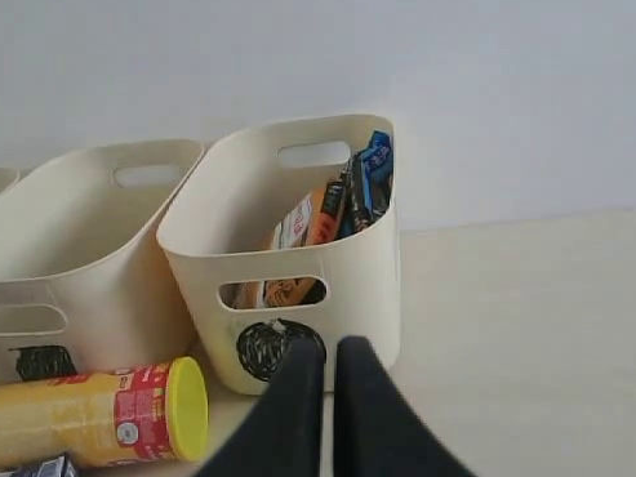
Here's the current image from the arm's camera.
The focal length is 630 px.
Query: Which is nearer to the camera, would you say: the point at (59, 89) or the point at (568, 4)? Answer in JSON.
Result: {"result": "point at (568, 4)"}
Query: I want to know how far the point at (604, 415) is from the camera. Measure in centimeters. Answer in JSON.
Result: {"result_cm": 44.0}
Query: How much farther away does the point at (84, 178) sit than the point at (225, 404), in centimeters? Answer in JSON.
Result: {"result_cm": 16.6}
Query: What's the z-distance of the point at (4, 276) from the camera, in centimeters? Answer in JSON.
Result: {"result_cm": 58.4}
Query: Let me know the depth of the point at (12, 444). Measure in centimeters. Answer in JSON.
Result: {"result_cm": 45.6}
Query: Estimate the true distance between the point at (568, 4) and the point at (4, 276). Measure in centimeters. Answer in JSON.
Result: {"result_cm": 55.8}
